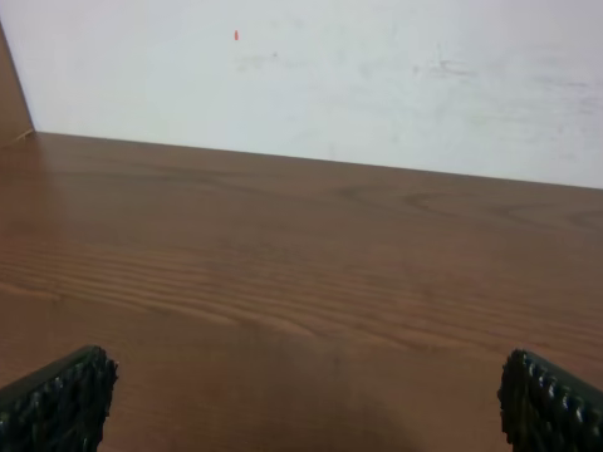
Q1. From the camera's viewpoint, is the spot at [347, 214] closer in than the spot at [30, 338]? Answer yes or no.
A1. no

Q2. Tell me the distance from the viewpoint to the spot at [140, 293].
A2. 355 mm

Q3. What distance separates the spot at [50, 21] from the spot at [30, 338]?
A3. 488 mm

Q4. Work out how far the spot at [287, 296] is from the camera's viewpoint.
A4. 358 mm

Q5. Find the depth of the spot at [50, 21].
A5. 582 mm

Q6. From the spot at [347, 214], how far is the spot at [287, 296]?
A6. 161 mm

